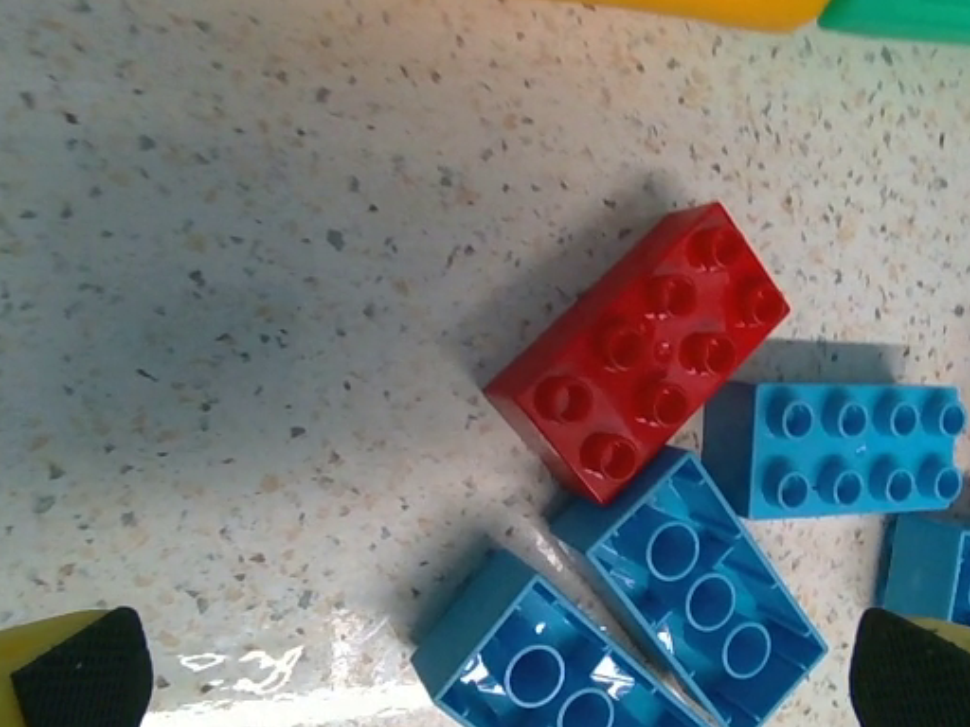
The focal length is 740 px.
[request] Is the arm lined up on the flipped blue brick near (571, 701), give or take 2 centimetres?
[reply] no
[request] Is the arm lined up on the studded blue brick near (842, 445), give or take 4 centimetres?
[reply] no
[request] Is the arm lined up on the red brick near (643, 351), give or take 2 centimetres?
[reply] no
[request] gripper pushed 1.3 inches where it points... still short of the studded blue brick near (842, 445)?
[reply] yes
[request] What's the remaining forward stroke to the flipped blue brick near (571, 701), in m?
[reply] roughly 0.037 metres
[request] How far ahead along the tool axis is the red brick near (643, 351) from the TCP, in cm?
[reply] roughly 7.1 centimetres
